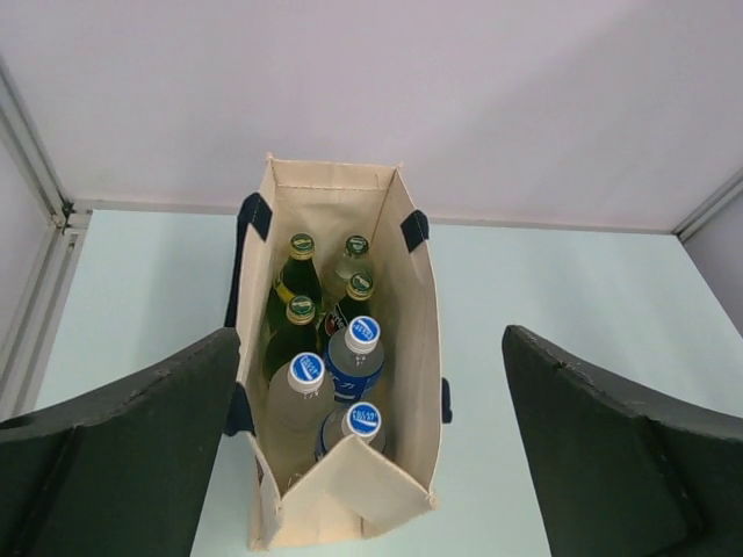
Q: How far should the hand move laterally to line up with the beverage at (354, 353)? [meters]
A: left 0.017m
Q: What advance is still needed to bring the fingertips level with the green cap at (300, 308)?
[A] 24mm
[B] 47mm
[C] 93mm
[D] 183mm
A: D
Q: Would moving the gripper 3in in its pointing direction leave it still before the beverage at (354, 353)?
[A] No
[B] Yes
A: B
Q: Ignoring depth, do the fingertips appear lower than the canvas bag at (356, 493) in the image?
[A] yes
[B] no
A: B
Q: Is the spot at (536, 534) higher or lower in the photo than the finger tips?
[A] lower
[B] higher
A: A
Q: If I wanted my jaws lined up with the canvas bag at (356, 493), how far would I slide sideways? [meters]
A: left 0.014m
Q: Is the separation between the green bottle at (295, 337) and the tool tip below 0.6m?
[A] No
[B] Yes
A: B
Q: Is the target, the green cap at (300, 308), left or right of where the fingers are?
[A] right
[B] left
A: B
